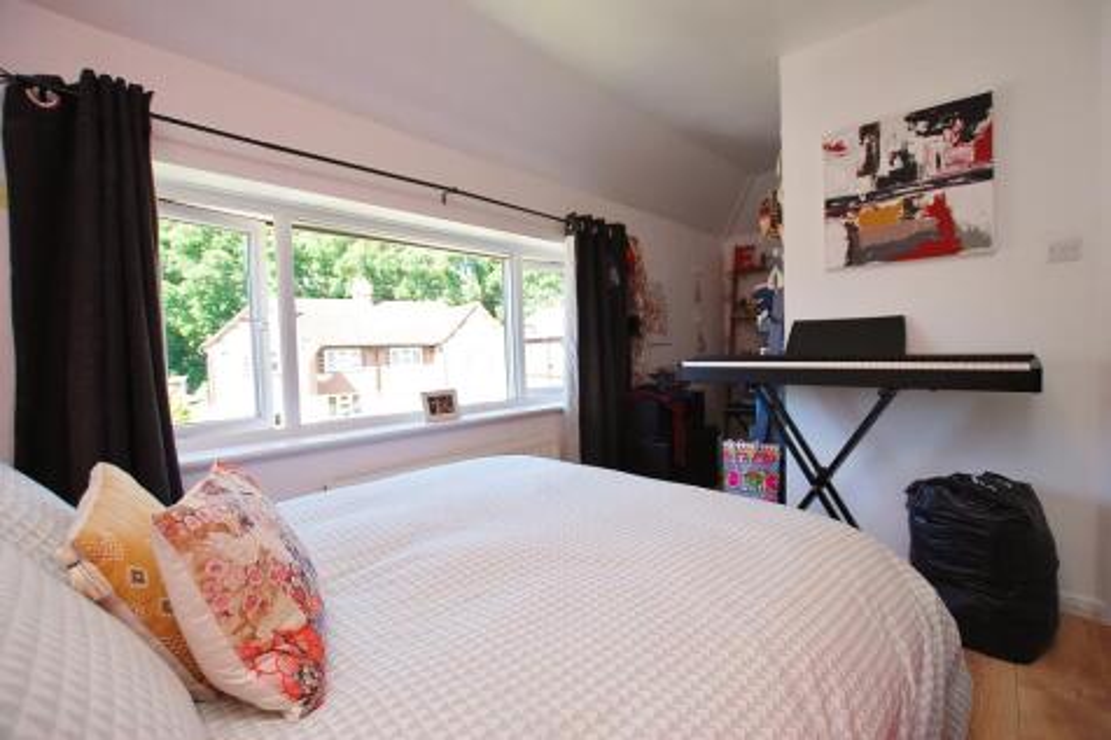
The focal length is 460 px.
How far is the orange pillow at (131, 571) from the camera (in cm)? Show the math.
Edges: (59, 550), (214, 691)
Physical span ≈ 36.8 cm
Span in the image = √((214 - 59)² + (691 - 550)²) = 210 px
Distance = focal length × physical span / span in the image = 460 × 36.8 / 210 = 80.6 cm
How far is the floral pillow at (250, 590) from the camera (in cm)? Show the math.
Edges: (191, 488), (305, 715)
Physical span ≈ 44.0 cm
Span in the image = √((305 - 191)² + (715 - 488)²) = 254 px
Distance = focal length × physical span / span in the image = 460 × 44.0 / 254 = 79.7 cm
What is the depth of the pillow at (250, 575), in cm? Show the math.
Edges: (195, 483), (305, 716)
Physical span ≈ 44.5 cm
Span in the image = √((305 - 195)² + (716 - 483)²) = 258 px
Distance = focal length × physical span / span in the image = 460 × 44.5 / 258 = 79.3 cm
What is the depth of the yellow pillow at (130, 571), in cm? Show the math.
Edges: (58, 551), (213, 692)
Physical span ≈ 36.6 cm
Span in the image = √((213 - 58)² + (692 - 551)²) = 210 px
Distance = focal length × physical span / span in the image = 460 × 36.6 / 210 = 80.2 cm
